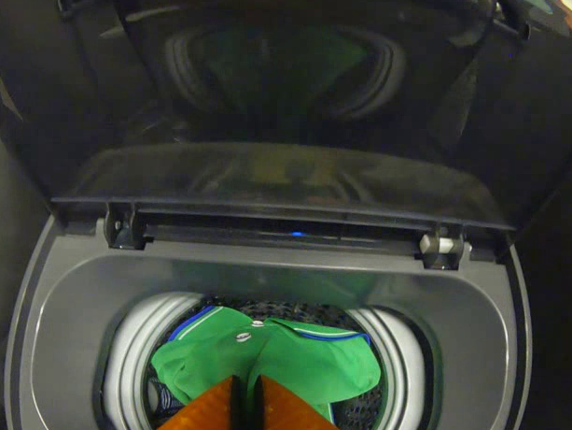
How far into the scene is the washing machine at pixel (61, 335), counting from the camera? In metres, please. 0.162
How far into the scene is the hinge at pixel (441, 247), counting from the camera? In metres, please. 0.191
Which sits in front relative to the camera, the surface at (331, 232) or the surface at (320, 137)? surface at (320, 137)
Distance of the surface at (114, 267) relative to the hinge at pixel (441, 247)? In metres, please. 0.230
